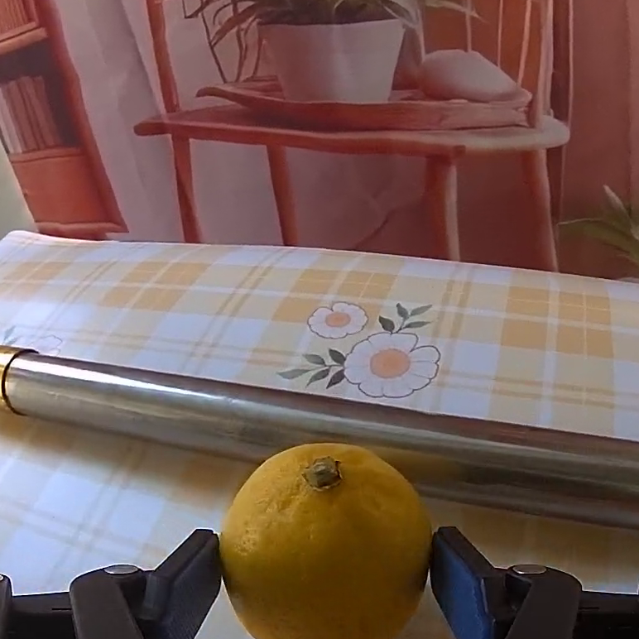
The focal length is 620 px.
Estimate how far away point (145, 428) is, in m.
0.230
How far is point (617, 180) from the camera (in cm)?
51.1
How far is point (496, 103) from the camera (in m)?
0.500
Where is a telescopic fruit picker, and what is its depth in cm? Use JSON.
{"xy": [436, 439], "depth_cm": 19.1}
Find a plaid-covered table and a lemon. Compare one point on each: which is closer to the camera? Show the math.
Plaid-covered table: at (602, 331), depth ~ 25.4 cm
Lemon: at (326, 575), depth ~ 11.8 cm
Comparison: 11.8 < 25.4
Closer: lemon
